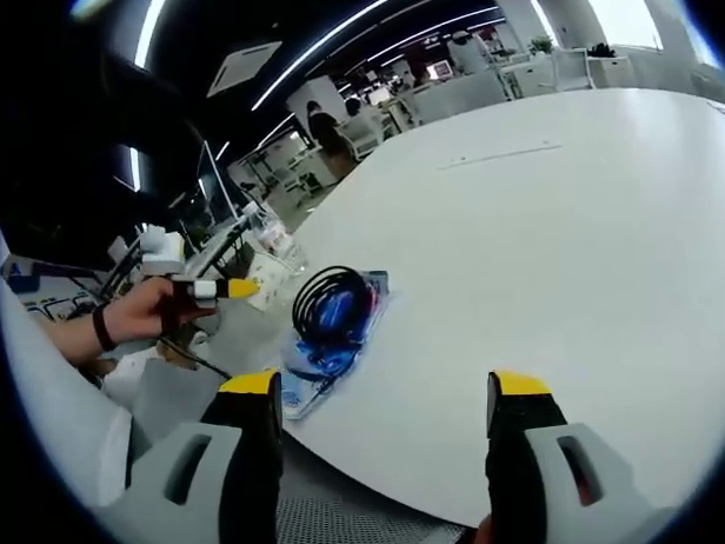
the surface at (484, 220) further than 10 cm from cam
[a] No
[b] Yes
b

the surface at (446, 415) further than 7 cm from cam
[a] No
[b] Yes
b

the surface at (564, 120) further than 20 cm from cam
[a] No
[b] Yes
b

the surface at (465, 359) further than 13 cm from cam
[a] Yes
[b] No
a

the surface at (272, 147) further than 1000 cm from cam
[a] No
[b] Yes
a

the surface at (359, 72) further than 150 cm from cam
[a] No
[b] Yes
b

